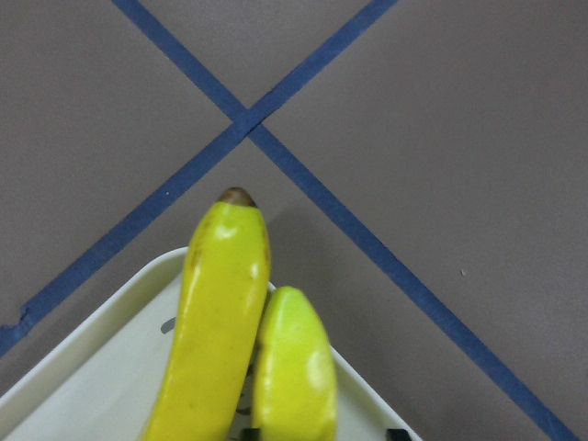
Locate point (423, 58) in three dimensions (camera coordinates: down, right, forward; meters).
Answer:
(-0.087, 0.068, 0.226)

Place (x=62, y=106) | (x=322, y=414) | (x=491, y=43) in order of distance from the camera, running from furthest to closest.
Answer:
(x=491, y=43)
(x=62, y=106)
(x=322, y=414)

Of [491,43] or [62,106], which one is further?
[491,43]

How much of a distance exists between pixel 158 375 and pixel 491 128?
203 mm

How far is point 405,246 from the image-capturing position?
207 millimetres

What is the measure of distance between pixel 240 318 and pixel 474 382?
0.396 feet

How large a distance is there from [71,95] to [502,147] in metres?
0.216

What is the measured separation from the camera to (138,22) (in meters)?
0.214

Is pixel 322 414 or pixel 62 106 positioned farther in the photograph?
pixel 62 106

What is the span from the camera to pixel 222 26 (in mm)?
218

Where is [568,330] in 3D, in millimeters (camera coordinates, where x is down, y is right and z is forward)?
(53, 134, 208)

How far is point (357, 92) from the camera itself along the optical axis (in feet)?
0.718

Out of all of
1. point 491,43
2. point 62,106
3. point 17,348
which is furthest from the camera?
point 491,43

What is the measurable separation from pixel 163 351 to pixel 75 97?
0.415 ft

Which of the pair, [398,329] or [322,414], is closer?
[322,414]

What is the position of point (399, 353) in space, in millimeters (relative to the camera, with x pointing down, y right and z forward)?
(60, 49, 198)

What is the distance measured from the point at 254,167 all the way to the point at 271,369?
9.8cm

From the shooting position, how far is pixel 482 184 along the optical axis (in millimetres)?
217

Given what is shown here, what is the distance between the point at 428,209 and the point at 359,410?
100 mm

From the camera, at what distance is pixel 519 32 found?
0.235 meters

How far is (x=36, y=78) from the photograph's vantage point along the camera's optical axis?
0.667 feet

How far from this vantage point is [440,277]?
206mm

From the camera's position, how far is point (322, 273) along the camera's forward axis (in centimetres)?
20.1
